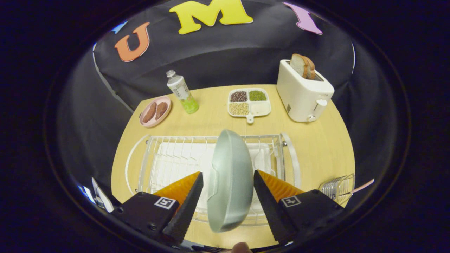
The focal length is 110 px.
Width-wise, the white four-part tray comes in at 173 mm.
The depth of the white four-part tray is 442 mm.
